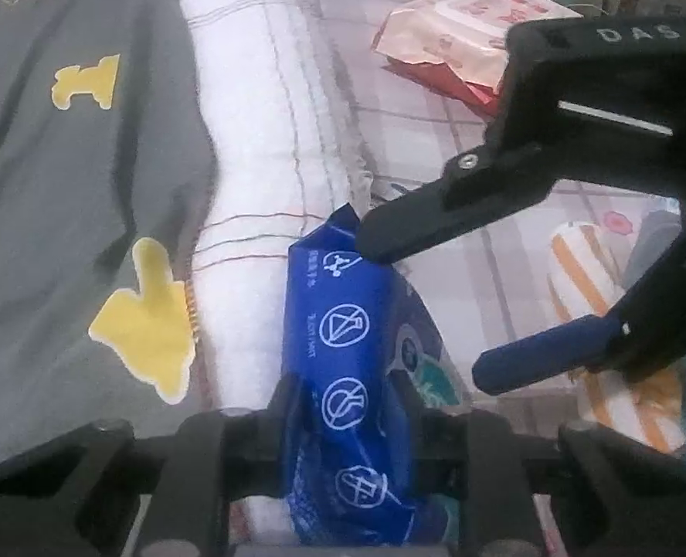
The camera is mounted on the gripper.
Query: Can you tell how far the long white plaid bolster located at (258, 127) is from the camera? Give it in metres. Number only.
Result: 0.284
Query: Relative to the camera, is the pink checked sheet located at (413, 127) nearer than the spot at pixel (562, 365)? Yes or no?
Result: no
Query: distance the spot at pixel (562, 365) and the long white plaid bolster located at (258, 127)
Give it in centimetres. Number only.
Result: 18.5
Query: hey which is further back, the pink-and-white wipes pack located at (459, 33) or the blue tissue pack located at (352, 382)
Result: pink-and-white wipes pack
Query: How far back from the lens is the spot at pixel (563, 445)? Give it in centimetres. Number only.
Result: 9.0
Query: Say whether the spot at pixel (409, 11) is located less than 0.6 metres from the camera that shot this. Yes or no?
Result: yes
